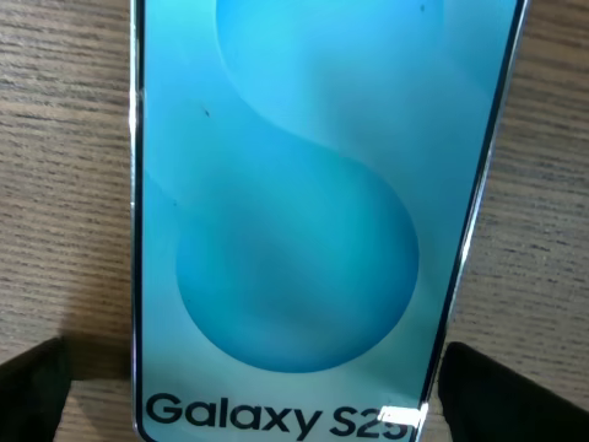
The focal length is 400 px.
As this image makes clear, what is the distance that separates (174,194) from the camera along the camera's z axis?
0.078 m

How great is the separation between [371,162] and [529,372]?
7.8cm

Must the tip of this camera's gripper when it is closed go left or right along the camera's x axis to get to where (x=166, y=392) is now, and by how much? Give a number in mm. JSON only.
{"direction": "left", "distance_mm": 21}

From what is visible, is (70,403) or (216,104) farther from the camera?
(70,403)

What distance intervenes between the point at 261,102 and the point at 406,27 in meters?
0.029

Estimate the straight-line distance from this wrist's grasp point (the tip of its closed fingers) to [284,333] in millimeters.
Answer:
13

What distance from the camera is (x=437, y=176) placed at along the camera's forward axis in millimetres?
83

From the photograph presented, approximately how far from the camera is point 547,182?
0.322ft

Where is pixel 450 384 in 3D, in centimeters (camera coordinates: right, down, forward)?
(3.6, 3.8, 9.5)

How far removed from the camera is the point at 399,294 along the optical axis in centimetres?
8.9

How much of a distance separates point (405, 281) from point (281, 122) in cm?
4.3

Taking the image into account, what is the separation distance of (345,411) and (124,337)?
0.057m

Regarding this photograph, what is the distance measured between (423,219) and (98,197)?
0.233 ft

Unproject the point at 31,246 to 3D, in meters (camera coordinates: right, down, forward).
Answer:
(-0.061, 0.006, 0.087)

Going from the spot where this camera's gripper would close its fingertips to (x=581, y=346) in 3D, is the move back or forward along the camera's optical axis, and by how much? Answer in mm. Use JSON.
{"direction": "forward", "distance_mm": 18}

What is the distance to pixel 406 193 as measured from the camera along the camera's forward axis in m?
0.083

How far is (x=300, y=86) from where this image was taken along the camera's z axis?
0.075m

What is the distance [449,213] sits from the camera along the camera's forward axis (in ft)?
0.280

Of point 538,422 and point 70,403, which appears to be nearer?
point 538,422

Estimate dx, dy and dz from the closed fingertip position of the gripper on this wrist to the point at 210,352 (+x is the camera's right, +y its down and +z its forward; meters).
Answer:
(-0.010, -0.004, -0.005)

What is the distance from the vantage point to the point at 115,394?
10.0 centimetres

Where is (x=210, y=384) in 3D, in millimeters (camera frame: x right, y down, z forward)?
(-20, 38, 91)

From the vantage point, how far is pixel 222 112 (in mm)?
75

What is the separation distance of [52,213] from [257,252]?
4.8cm
